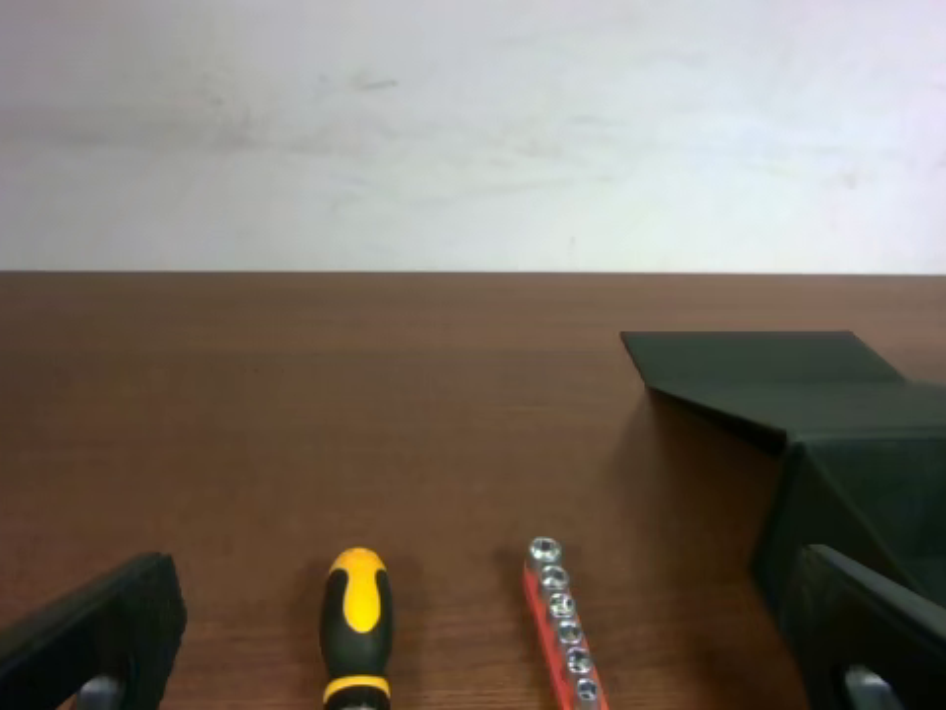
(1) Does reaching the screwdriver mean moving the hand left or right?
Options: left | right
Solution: left
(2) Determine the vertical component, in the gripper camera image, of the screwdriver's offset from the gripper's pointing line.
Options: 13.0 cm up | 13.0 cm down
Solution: 13.0 cm down
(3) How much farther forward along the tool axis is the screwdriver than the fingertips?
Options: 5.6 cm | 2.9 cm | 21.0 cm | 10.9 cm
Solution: 10.9 cm
